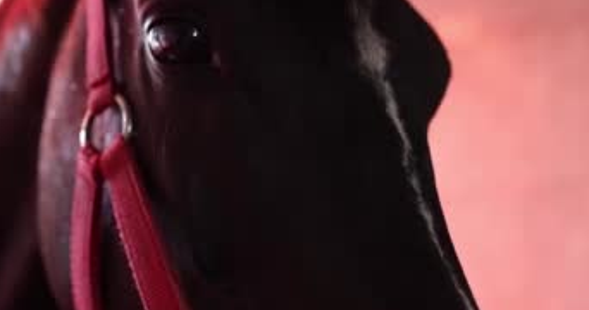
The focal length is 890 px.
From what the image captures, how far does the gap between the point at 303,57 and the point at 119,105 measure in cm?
11

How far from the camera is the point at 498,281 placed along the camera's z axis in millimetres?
1128

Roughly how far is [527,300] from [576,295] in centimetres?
6

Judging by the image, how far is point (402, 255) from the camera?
0.44 meters

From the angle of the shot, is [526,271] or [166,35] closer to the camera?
[166,35]

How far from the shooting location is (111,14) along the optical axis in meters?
0.53

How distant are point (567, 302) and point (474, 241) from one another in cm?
14

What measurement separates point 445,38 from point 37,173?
2.52 feet

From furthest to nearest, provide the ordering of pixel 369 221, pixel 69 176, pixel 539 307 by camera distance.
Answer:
pixel 539 307
pixel 69 176
pixel 369 221

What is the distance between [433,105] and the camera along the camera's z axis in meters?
0.56

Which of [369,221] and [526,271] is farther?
[526,271]

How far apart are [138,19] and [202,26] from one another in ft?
0.16

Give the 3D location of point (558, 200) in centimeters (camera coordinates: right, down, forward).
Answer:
(31, 5, 109)

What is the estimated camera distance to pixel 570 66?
3.62 feet

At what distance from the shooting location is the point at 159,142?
487mm

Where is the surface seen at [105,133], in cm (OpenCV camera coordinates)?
(-11, -1, 51)

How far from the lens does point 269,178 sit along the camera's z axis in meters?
0.46

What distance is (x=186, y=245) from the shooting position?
1.57 feet

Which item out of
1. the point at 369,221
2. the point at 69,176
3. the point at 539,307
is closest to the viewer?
the point at 369,221

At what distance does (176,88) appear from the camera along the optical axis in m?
0.48

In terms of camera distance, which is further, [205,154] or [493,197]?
[493,197]

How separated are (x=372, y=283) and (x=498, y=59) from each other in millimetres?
790

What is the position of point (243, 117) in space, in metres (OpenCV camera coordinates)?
(-0.03, -0.02, 0.46)
